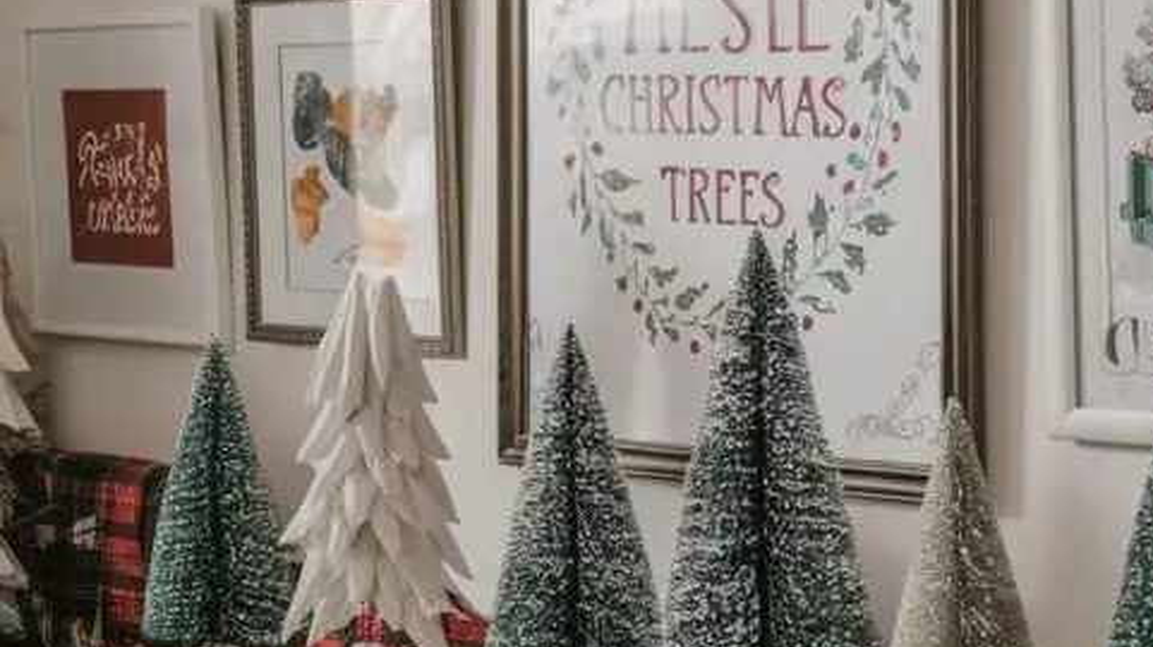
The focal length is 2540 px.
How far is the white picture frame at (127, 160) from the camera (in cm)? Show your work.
Edge pixels: (119, 21), (134, 344)
True span ≈ 32.7 cm
Span in pixels = √((134 − 119)² + (344 − 21)²) = 323 px
Distance from the camera = focal length × true span / span in pixels = 2540 × 32.7 / 323 = 257.1 cm
